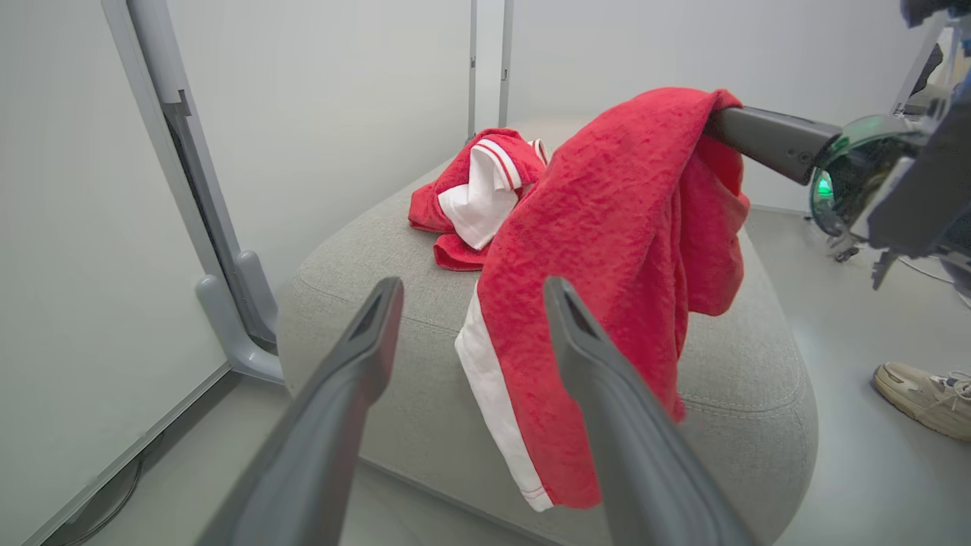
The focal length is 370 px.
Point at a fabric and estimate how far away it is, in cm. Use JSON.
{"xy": [625, 224], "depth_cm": 18.8}
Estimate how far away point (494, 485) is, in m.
0.364
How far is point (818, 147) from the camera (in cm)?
15.1
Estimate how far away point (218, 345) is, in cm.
61.0
